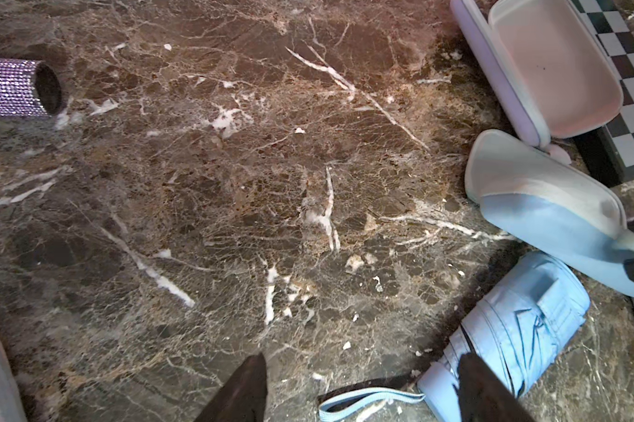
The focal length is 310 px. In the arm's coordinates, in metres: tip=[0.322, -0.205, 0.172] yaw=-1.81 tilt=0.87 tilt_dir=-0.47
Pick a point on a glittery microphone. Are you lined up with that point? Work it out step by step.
Glittery microphone: at (2, 77)
Spot straight below the gripper: (303, 340)
Error right in the picture: about -0.213 m
Error up in the picture: about 0.155 m
Picture right, in the arm's axes = (cos(yaw), sin(yaw)) = (cos(-1.81), sin(-1.81)) = (-0.237, -0.972)
Picture up, in the arm's axes = (-sin(yaw), cos(yaw)) = (0.972, -0.237)
Move = error right * picture right + error up * picture up = -0.213 * (-0.237, -0.972) + 0.155 * (0.972, -0.237) = (0.201, 0.170) m
Target = tip + move = (0.322, -0.205) + (0.201, 0.170) = (0.523, -0.035) m
Distance to move = sqrt(0.201^2 + 0.170^2) = 0.263 m
Lined up (within 0.02 m)? 0.263 >= 0.02, so no
